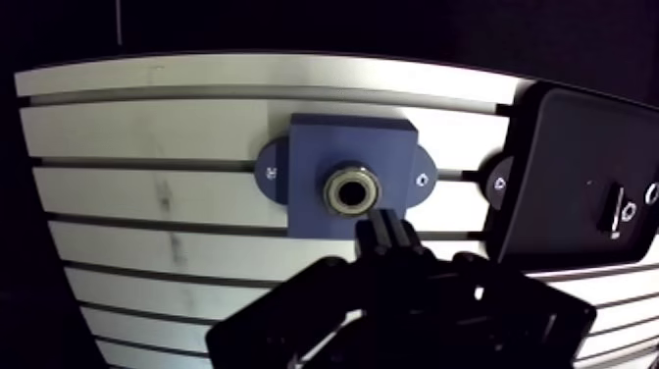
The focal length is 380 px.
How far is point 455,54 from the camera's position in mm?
215

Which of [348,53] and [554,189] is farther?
[554,189]

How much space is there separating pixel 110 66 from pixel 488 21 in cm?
24.8

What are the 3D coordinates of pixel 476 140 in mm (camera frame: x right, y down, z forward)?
(110, -32, 239)

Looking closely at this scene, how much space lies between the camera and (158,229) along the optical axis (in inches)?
10.56

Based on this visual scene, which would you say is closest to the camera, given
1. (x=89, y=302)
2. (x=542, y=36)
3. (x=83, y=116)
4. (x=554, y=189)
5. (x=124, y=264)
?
(x=542, y=36)

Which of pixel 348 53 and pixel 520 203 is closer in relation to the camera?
pixel 348 53

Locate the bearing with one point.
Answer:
(351, 191)

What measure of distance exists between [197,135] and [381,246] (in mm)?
150

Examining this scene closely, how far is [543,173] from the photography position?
0.804 ft

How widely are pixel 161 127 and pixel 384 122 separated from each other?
0.473 ft

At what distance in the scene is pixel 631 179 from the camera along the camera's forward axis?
24.7cm

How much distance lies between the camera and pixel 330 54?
0.216m

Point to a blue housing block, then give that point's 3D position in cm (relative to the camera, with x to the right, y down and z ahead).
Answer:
(348, 147), at (1.9, -2.3, 21.5)

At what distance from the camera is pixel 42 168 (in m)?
0.244

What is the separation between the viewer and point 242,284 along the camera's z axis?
29.3cm

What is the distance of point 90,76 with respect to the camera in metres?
0.214

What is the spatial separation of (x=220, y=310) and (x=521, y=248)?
0.258 metres

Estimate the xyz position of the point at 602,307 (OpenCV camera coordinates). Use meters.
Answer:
(0.332, 0.138, 0.325)
